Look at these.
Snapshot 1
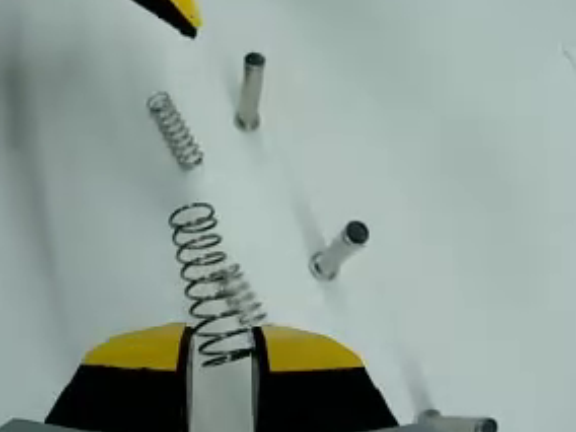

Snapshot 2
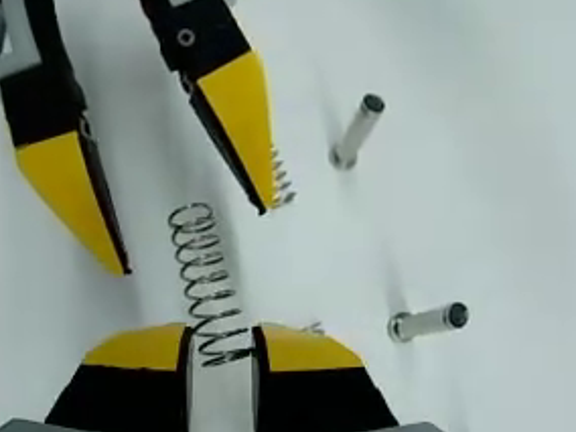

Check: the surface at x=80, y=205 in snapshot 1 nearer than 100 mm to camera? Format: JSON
{"result": false}
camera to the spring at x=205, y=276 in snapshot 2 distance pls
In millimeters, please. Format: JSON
{"result_mm": 210}
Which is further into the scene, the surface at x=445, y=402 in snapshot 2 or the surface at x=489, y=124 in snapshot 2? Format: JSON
{"result": "surface at x=489, y=124 in snapshot 2"}
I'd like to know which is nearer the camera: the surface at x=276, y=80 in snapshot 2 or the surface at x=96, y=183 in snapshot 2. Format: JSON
{"result": "surface at x=96, y=183 in snapshot 2"}
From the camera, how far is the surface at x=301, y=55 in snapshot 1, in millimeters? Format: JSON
{"result_mm": 297}
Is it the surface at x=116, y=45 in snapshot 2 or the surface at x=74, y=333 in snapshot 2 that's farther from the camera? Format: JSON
{"result": "surface at x=116, y=45 in snapshot 2"}
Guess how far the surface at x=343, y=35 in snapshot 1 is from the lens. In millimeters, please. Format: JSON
{"result_mm": 313}
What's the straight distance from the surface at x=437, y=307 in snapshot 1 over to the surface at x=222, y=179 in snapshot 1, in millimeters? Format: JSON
{"result_mm": 148}
